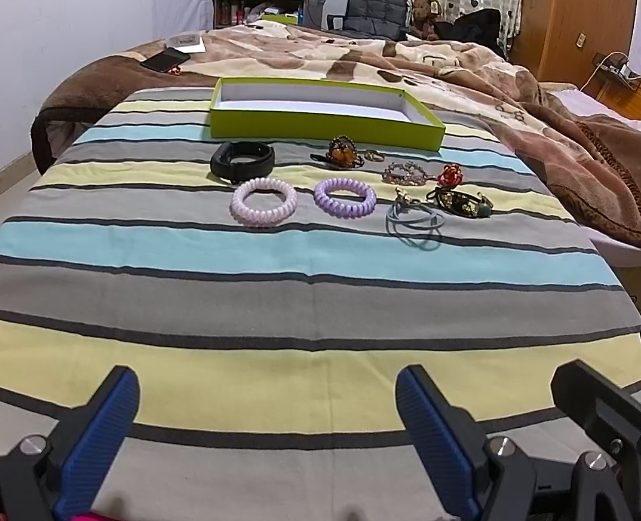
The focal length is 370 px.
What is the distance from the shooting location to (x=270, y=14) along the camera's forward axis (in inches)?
85.18

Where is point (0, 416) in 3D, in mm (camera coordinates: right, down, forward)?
(-153, 77, 116)

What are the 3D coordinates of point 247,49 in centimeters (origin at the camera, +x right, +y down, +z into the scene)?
(-21.3, -67.9, 102.5)

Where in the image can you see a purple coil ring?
(344, 198)

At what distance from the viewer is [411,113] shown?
49.6cm

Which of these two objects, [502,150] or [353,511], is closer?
[353,511]

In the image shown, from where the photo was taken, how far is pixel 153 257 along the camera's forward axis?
0.221m

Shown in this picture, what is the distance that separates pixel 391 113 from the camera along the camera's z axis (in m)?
0.506

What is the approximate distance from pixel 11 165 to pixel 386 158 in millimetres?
1570

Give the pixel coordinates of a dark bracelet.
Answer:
(460,203)

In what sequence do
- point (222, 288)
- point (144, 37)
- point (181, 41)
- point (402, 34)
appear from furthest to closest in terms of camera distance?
point (402, 34) > point (144, 37) > point (181, 41) > point (222, 288)

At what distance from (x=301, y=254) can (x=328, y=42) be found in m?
1.461

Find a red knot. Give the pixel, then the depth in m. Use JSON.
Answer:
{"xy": [451, 171], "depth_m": 0.348}

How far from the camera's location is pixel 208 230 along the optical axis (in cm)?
24.9

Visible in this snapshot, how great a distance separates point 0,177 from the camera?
106.9cm

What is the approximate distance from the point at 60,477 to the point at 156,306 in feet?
0.475

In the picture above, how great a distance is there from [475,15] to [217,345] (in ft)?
9.332

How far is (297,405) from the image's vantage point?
0.526ft

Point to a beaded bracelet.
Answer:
(404, 171)

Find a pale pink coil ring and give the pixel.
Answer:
[263,201]

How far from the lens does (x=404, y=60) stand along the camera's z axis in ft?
3.793

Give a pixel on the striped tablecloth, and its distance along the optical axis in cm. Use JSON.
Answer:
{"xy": [271, 290], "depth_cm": 21.4}

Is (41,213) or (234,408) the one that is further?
(41,213)
